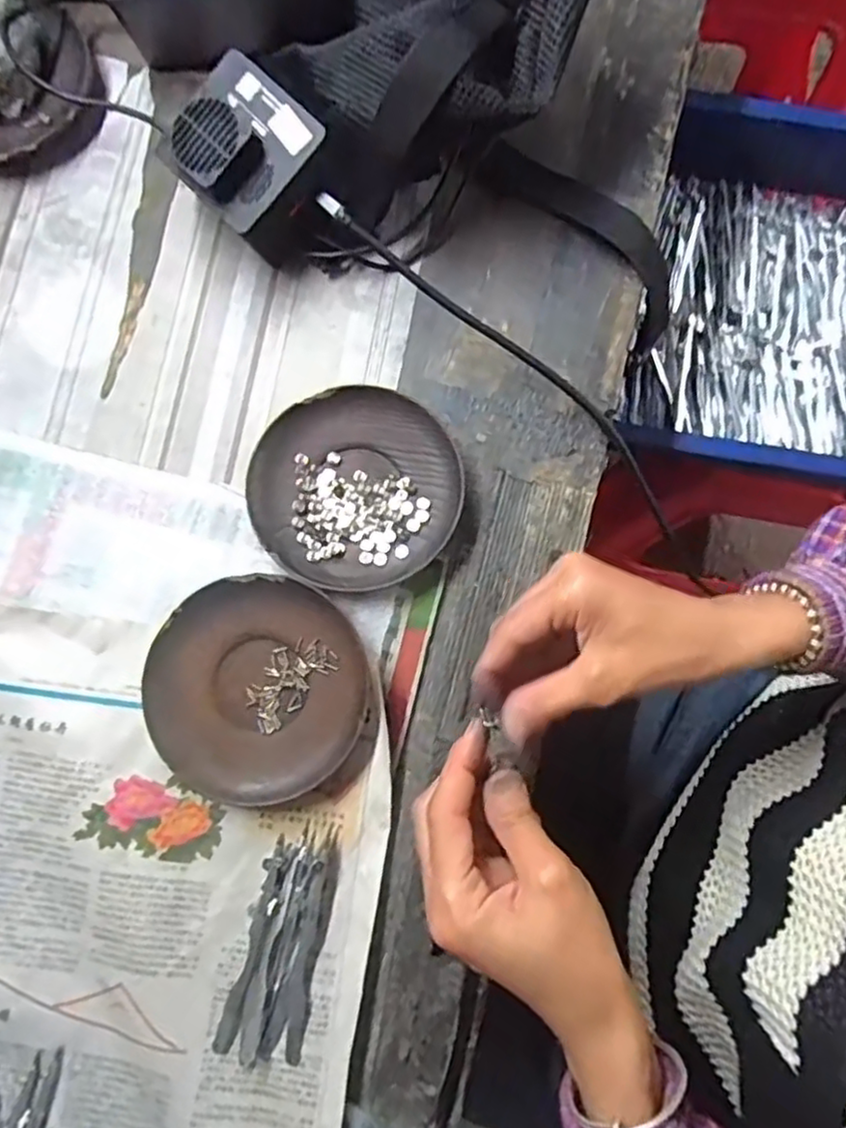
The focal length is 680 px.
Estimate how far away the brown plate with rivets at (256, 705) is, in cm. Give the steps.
Endpoints: (256, 575), (256, 808)
True size ≈ 12.5 cm
Apparent size = 808 − 575 = 233 px
Depth = focal length × true size / apparent size = 680 × 12.5 / 233 = 36.5 cm
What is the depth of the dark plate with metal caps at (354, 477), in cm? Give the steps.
Endpoints: (244, 489), (465, 489)
True size ≈ 12.4 cm
Apparent size = 465 − 244 = 221 px
Depth = focal length × true size / apparent size = 680 × 12.4 / 221 = 38.2 cm
